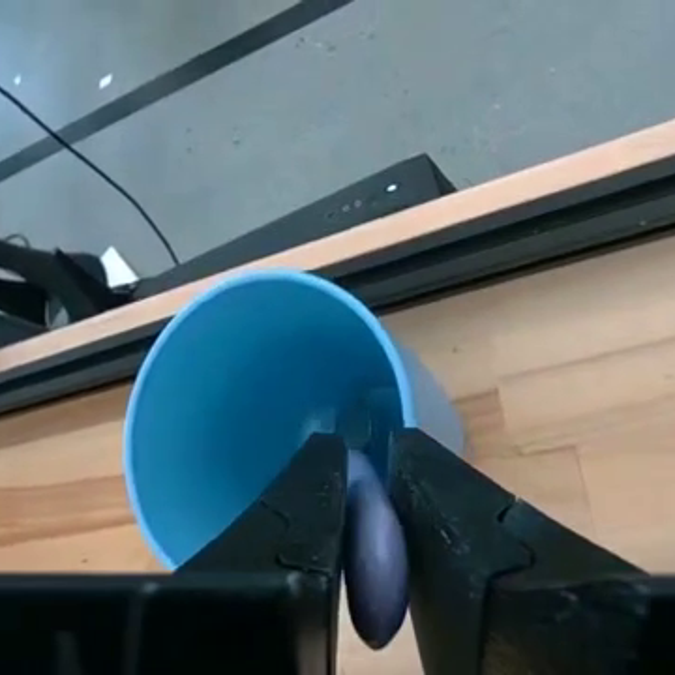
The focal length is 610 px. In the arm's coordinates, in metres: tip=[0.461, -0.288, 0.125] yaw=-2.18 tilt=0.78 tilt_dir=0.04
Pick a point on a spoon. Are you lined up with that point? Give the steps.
Spoon: pixel (372, 535)
Where the gripper would land if lowered straight down: (524, 466)
Gap right in the image ≈ 0.009 m (measured parallel to the ground, though from here the point appears left of the landing spot)
Gap up in the image ≈ -0.015 m
Image right, in the arm's axes = (cos(yaw), sin(yaw)) = (cos(-2.18), sin(-2.18)) = (-0.572, -0.820)
Image up, in the arm's axes = (-sin(yaw), cos(yaw)) = (0.820, -0.572)
Move = gap right * image right + gap up * image up = 0.009 * (-0.572, -0.820) + (-0.015) * (0.820, -0.572) = (-0.017, 0.001) m
Target = tip + move = (0.461, -0.288) + (-0.017, 0.001) = (0.444, -0.287) m
Length of the move = sqrt((-0.017)^2 + 0.001^2) = 0.017 m
Lined up (within 0.02 m)? 0.017 < 0.02, so yes
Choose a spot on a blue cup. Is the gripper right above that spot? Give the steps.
Blue cup: pixel (255, 405)
Where the gripper would land if lowered straight down: (524, 466)
Gap right in the image ≈ -0.064 m
Gap up in the image ≈ 0.017 m
Image right, in the arm's axes = (cos(yaw), sin(yaw)) = (cos(-2.18), sin(-2.18)) = (-0.572, -0.820)
Image up, in the arm's axes = (-sin(yaw), cos(yaw)) = (0.820, -0.572)
Move = gap right * image right + gap up * image up = -0.064 * (-0.572, -0.820) + 0.017 * (0.820, -0.572) = (0.051, 0.043) m
Target = tip + move = (0.461, -0.288) + (0.051, 0.043) = (0.512, -0.245) m
Length of the move = sqrt(0.051^2 + 0.043^2) = 0.067 m
Lined up (within 0.02 m)? 0.067 >= 0.02, so no
